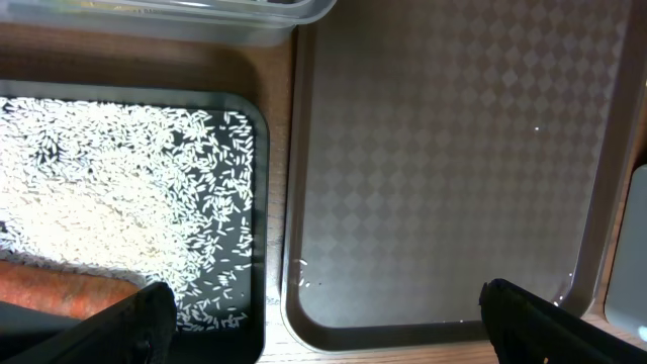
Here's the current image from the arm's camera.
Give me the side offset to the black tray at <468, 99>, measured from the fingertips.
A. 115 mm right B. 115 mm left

A.

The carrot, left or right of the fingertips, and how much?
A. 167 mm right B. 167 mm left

B.

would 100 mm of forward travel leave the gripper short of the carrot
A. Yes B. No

B.

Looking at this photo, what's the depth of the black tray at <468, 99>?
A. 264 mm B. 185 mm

A.

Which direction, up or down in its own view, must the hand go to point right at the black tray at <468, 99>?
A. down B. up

B.

